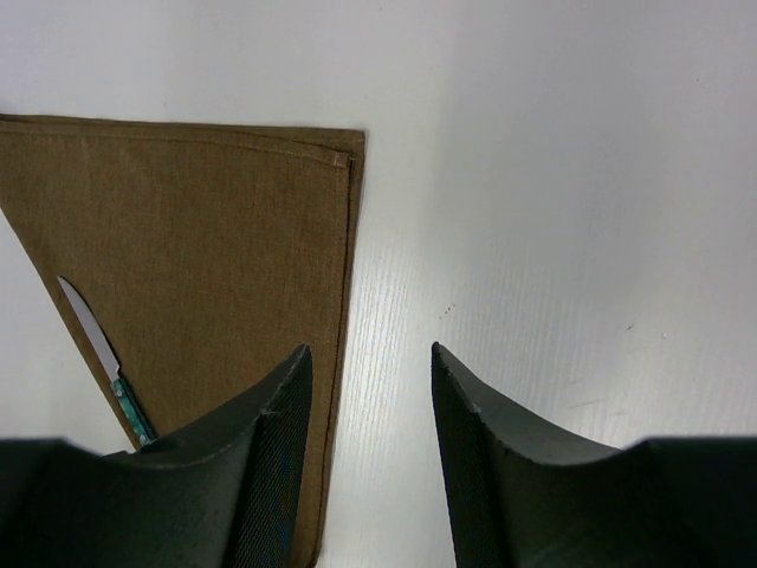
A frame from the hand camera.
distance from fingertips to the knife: 374 mm
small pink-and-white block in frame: N
